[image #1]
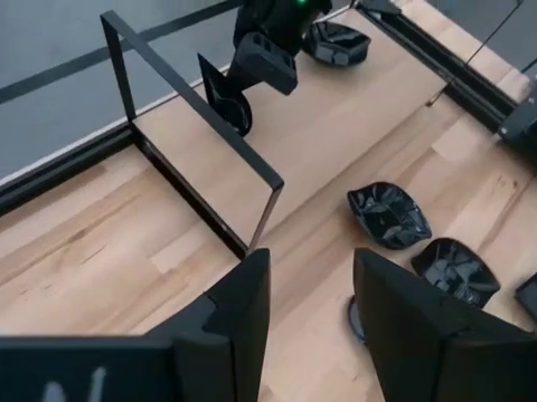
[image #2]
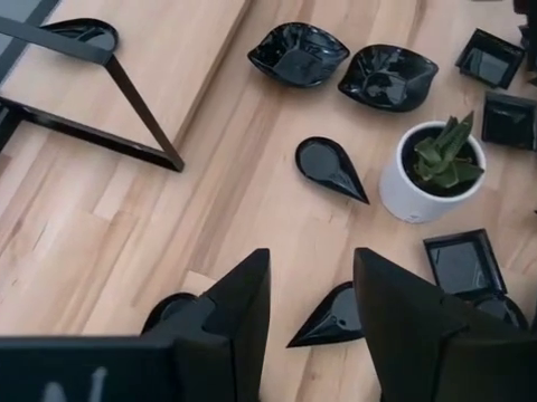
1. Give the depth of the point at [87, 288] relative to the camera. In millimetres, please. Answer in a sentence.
Measured from the camera, the point at [87, 288] is 355 mm away.
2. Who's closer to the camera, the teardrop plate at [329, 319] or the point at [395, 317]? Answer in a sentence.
Of the point at [395, 317] and the teardrop plate at [329, 319], the one nearer the lens is the point at [395, 317].
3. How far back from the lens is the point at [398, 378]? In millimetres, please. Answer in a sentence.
In this image, the depth of the point at [398, 378] is roughly 75 mm.
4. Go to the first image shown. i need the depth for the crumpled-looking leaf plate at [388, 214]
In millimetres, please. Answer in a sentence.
Along the camera's viewing axis, the crumpled-looking leaf plate at [388, 214] is 426 mm out.
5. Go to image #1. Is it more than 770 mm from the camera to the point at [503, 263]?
No
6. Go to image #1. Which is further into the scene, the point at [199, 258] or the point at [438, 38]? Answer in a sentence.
From the camera's viewpoint, the farther of the point at [199, 258] and the point at [438, 38] is the point at [438, 38].
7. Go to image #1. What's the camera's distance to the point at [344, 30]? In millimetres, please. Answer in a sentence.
The camera is separated from the point at [344, 30] by 491 mm.
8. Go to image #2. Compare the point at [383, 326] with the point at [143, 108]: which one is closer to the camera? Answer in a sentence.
Between the point at [143, 108] and the point at [383, 326], the nearer to the camera turns out to be the point at [383, 326].
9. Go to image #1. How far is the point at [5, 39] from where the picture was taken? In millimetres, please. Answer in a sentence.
The point at [5, 39] appears at a camera distance of 1532 mm.
